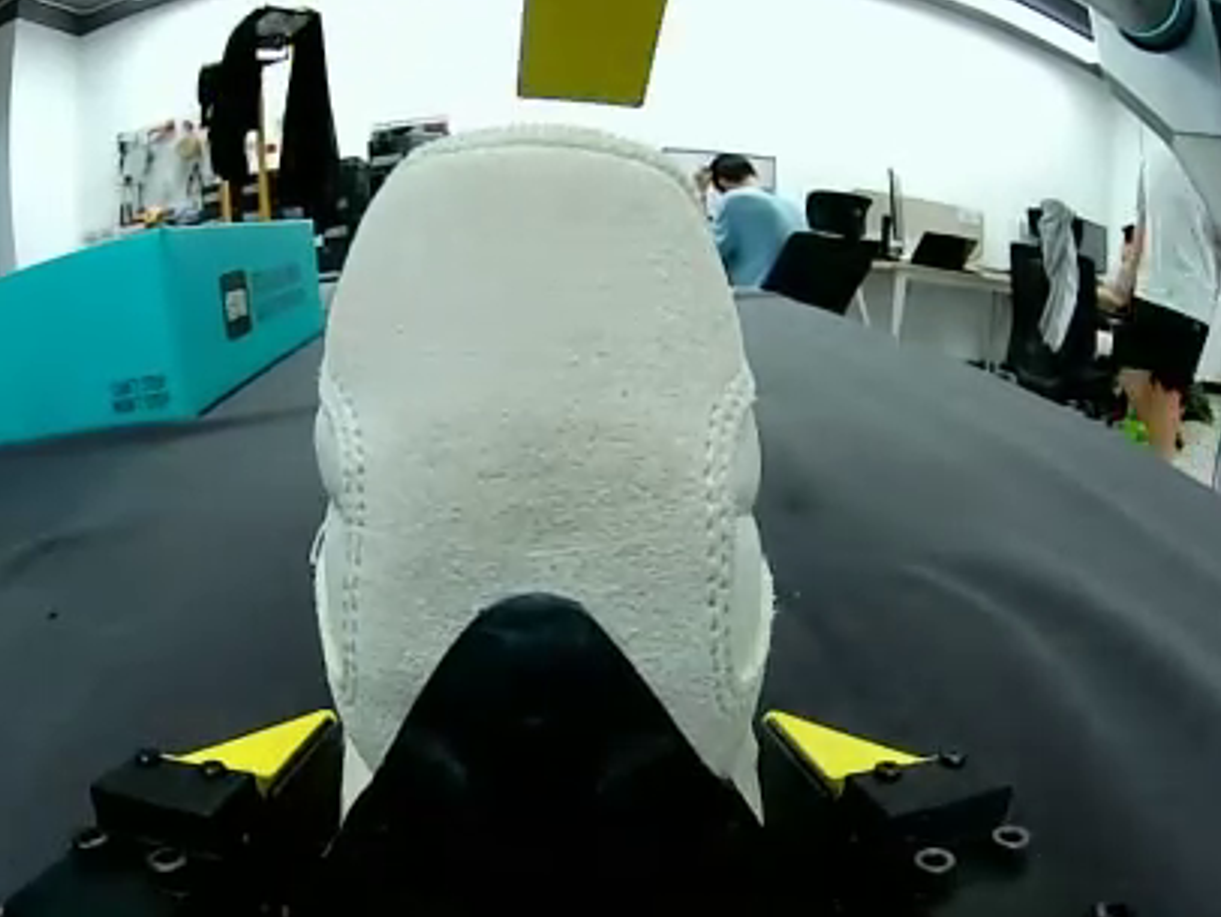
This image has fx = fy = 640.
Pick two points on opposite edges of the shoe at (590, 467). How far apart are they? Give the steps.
Physical size ≈ 5.7 cm
Edges: (318, 471), (757, 465)
Size in pixels = √((757 − 318)² + (471 − 465)²) = 439 px
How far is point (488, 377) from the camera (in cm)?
7.4
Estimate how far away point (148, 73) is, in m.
2.435
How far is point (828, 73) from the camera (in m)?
2.660
